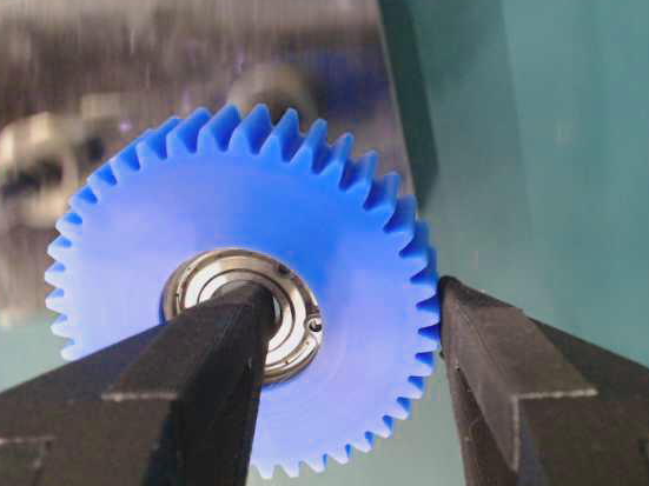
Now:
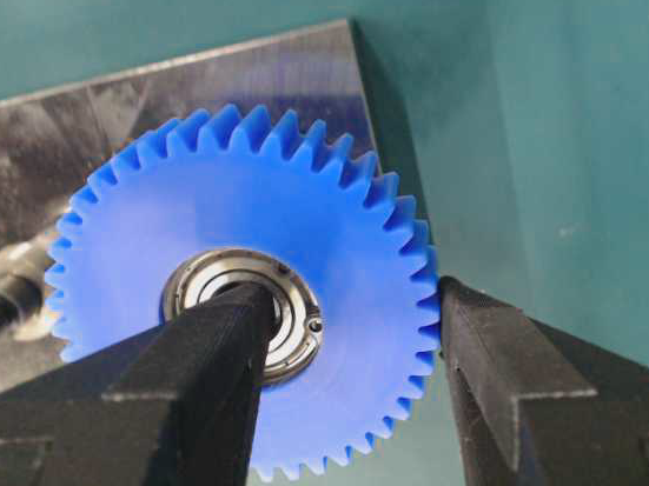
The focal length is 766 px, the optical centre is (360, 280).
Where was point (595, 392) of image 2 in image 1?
on the gripper
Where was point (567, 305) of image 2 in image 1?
[570, 218]
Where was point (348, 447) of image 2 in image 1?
moved
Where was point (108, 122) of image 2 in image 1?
[136, 24]
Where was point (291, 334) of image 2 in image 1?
moved
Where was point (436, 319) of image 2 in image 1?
moved
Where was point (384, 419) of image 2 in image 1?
moved
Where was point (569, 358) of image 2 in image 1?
on the gripper
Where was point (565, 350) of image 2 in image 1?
on the gripper
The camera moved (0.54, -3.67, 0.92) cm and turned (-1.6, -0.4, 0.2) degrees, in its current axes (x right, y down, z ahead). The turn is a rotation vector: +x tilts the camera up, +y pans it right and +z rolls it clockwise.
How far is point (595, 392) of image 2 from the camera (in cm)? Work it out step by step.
Match in image 1: it moves with the camera, so can't triangulate
Depth ≈ 9.2 cm
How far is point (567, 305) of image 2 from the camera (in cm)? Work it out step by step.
Match in image 1: (570, 218)
Lens distortion: small
Corrected for the turn = (570, 218) rotated by (1.6, 0.4, -0.2) degrees = (576, 196)
Parallax in y = 196 − 305 = -109 px
Pixels from centre = 196 − 280 = -84 px
Depth = (focal length × move down − pixels from centre × move ahead) / parallax = (766 × (-3.67) − (-84) × 0.92) / (-109) = (-2811.22 − (-77.28)) / (-109) = -2733.94 / (-109) = 25.1 cm
